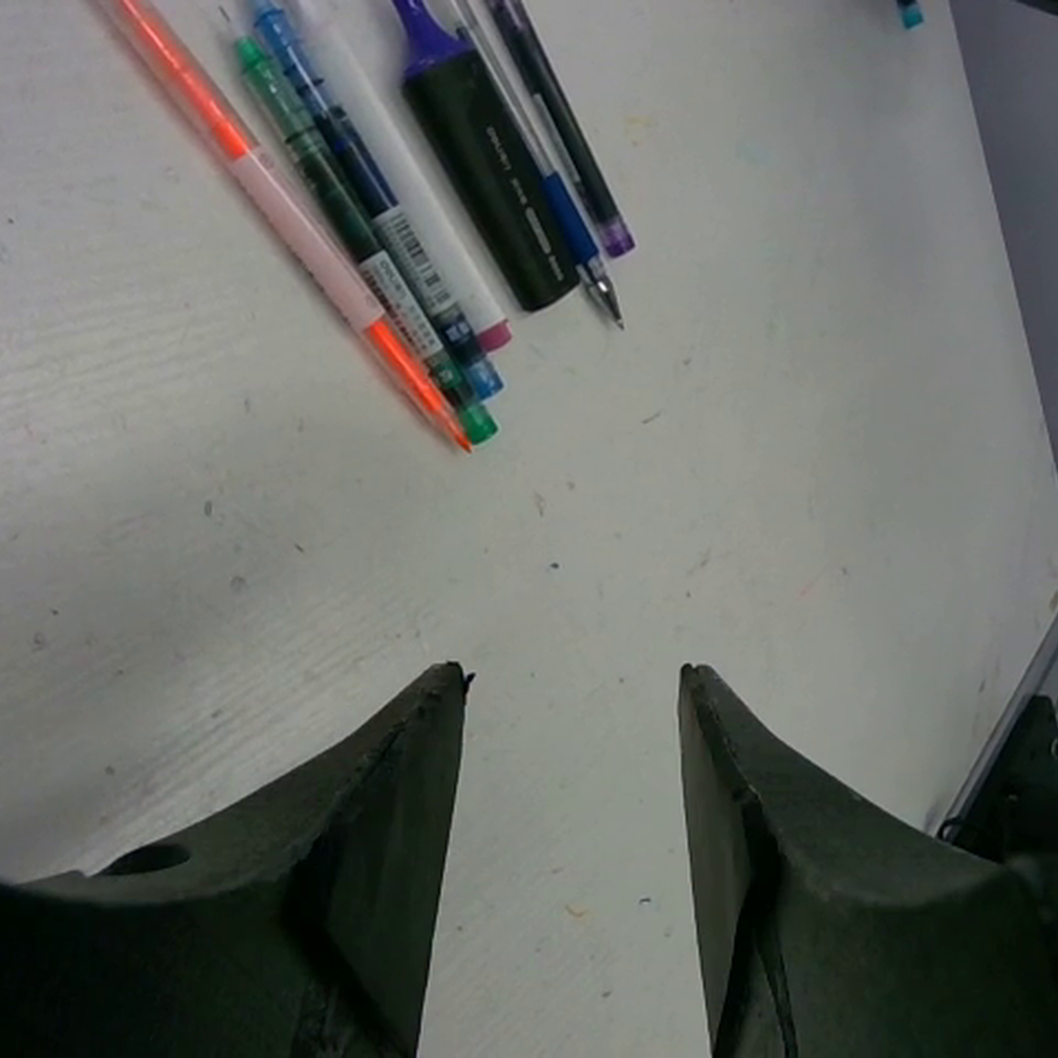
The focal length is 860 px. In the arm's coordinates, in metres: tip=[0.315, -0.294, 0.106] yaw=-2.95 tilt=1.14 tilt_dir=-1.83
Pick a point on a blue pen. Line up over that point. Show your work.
Blue pen: pixel (292, 45)
Where the gripper would land: (326, 664)
Error right in the image ≈ -0.022 m
Error up in the image ≈ 0.154 m
Image right, in the arm's axes = (cos(yaw), sin(yaw)) = (cos(-2.95), sin(-2.95)) = (-0.982, -0.190)
Image up, in the arm's axes = (-sin(yaw), cos(yaw)) = (0.190, -0.982)
Move = error right × image right + error up × image up = -0.022 × (-0.982, -0.190) + 0.154 × (0.190, -0.982) = (0.051, -0.147) m
Target = tip + move = (0.315, -0.294) + (0.051, -0.147) = (0.366, -0.441) m
Distance to move = √(0.051² + (-0.147)²) = 0.156 m
Lined up before the move (within 0.02 m)? 0.156 ≥ 0.02, so no
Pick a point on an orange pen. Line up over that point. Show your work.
Orange pen: pixel (236, 142)
Where the gripper would land: (326, 664)
Error right in the image ≈ -0.034 m
Error up in the image ≈ 0.123 m
Image right, in the arm's axes = (cos(yaw), sin(yaw)) = (cos(-2.95), sin(-2.95)) = (-0.982, -0.190)
Image up, in the arm's axes = (-sin(yaw), cos(yaw)) = (0.190, -0.982)
Move = error right × image right + error up × image up = -0.034 × (-0.982, -0.190) + 0.123 × (0.190, -0.982) = (0.057, -0.114) m
Target = tip + move = (0.315, -0.294) + (0.057, -0.114) = (0.372, -0.408) m
Distance to move = √(0.057² + (-0.114)²) = 0.127 m
Lined up before the move (within 0.02 m)? 0.127 ≥ 0.02, so no
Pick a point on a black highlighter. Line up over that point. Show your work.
Black highlighter: pixel (452, 98)
Where the gripper would land: (326, 664)
Error right in the image ≈ 0.021 m
Error up in the image ≈ 0.156 m
Image right, in the arm's axes = (cos(yaw), sin(yaw)) = (cos(-2.95), sin(-2.95)) = (-0.982, -0.190)
Image up, in the arm's axes = (-sin(yaw), cos(yaw)) = (0.190, -0.982)
Move = error right × image right + error up × image up = 0.021 × (-0.982, -0.190) + 0.156 × (0.190, -0.982) = (0.009, -0.157) m
Target = tip + move = (0.315, -0.294) + (0.009, -0.157) = (0.324, -0.451) m
Distance to move = √(0.009² + (-0.157)²) = 0.157 m
Lined up before the move (within 0.02 m)? 0.157 ≥ 0.02, so no
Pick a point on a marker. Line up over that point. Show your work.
Marker: pixel (545, 76)
Where the gripper would land: (326, 664)
Error right in the image ≈ 0.060 m
Error up in the image ≈ 0.186 m
Image right, in the arm's axes = (cos(yaw), sin(yaw)) = (cos(-2.95), sin(-2.95)) = (-0.982, -0.190)
Image up, in the arm's axes = (-sin(yaw), cos(yaw)) = (0.190, -0.982)
Move = error right × image right + error up × image up = 0.060 × (-0.982, -0.190) + 0.186 × (0.190, -0.982) = (-0.024, -0.194) m
Target = tip + move = (0.315, -0.294) + (-0.024, -0.194) = (0.291, -0.488) m
Distance to move = √((-0.024)² + (-0.194)²) = 0.195 m
Lined up before the move (within 0.02 m)? 0.195 ≥ 0.02, so no
